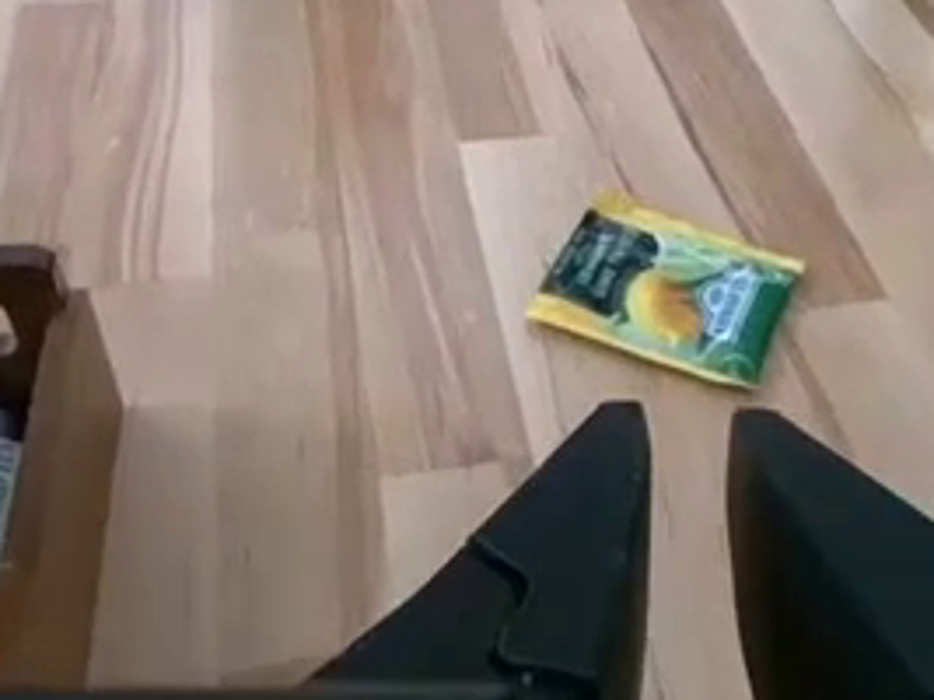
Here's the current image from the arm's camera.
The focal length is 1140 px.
**Question:** How wide should I open the fingers to get around the lemon-lime tea packet at (x=662, y=292)? Roughly is fine. Say it as you would aloud.
**Answer:** eight centimetres

**Question:** In this picture, how far from the camera is the lemon-lime tea packet at (x=662, y=292)? Roughly is fine. Say it as you would aloud.
**Answer:** thirty-seven centimetres

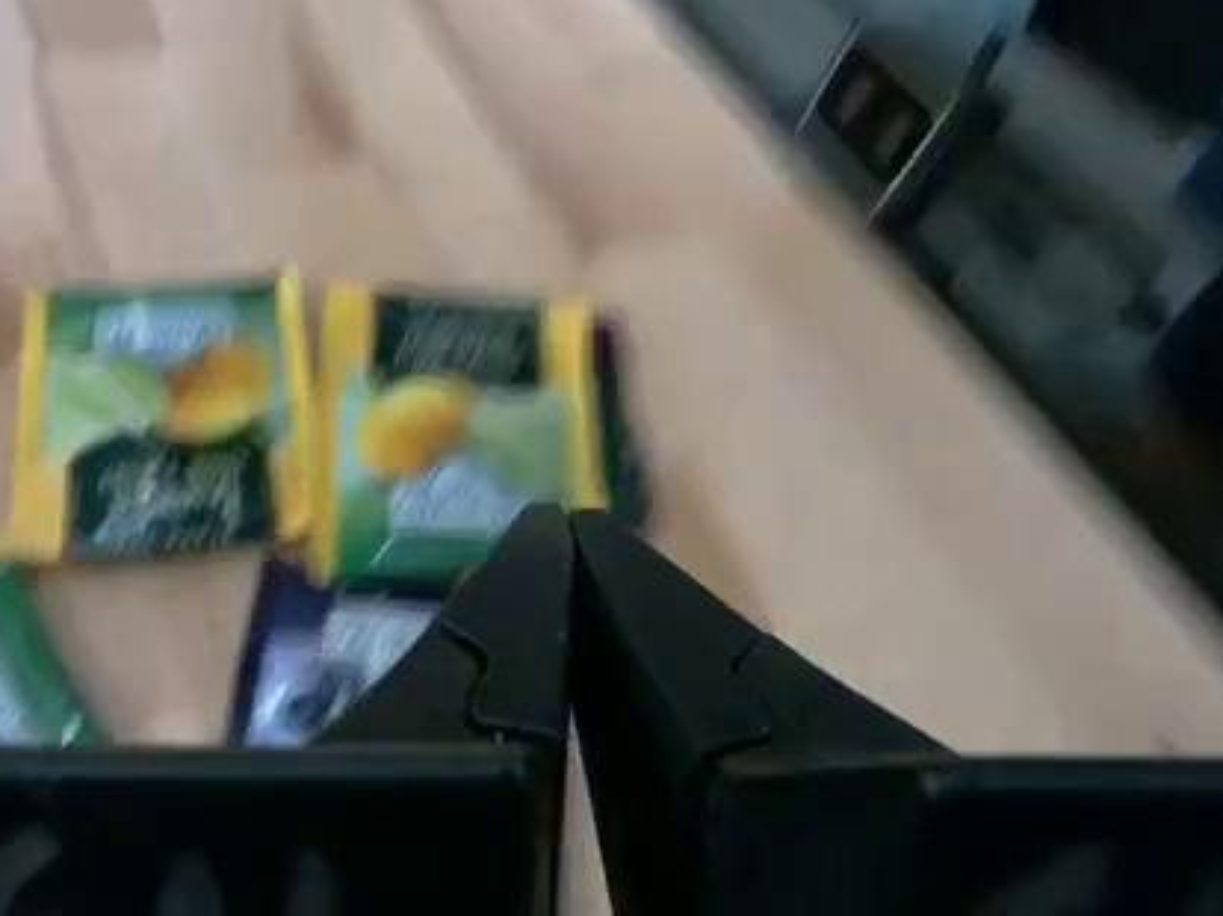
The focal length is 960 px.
**Question:** In this picture, how far from the camera is the lemon-lime tea packet at (x=163, y=432)? Roughly is fine. Say it as you would aloud.
**Answer:** twenty-one centimetres

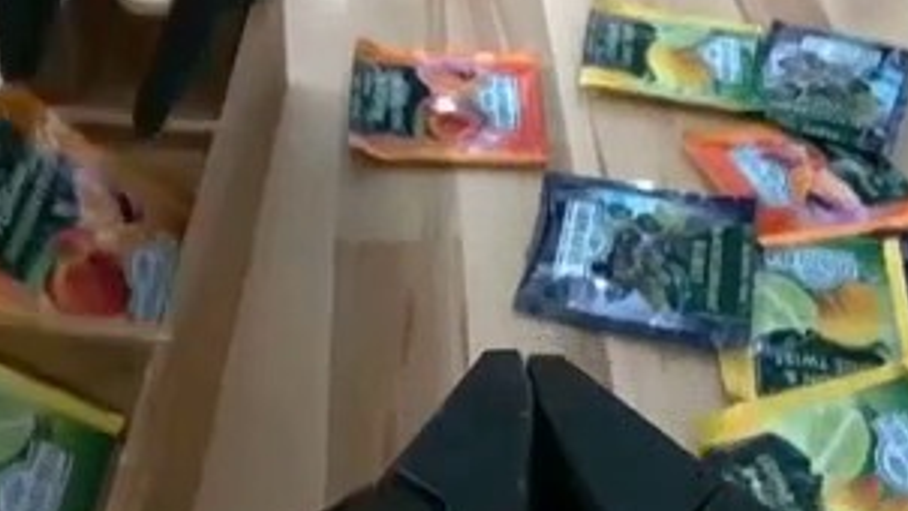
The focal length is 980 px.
**Question:** In this picture, how far from the camera is the dark packet at (x=837, y=79)? Roughly is fine. Say it as you would aloud.
**Answer:** forty-one centimetres

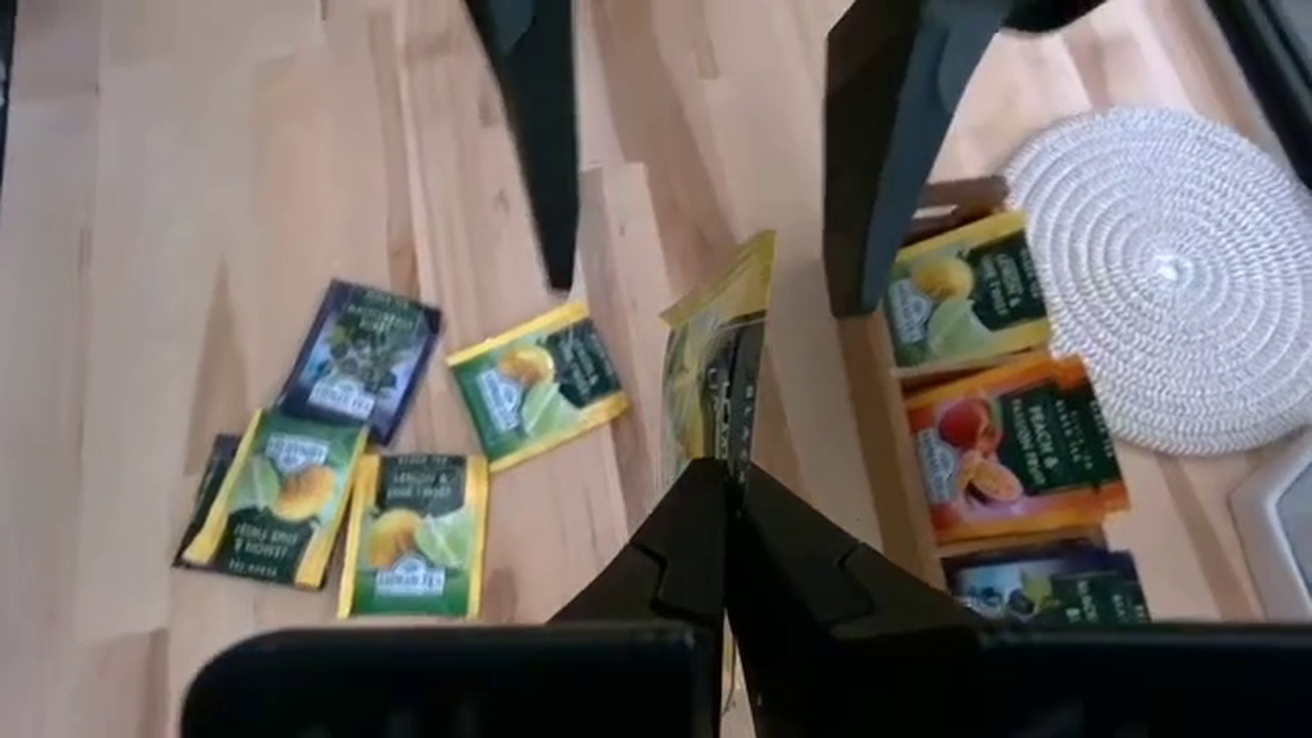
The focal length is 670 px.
**Question:** In this picture, how far from the camera is the tea packet at (x=413, y=575)? Roughly is fine. Say it as you would aloud.
**Answer:** thirty-one centimetres

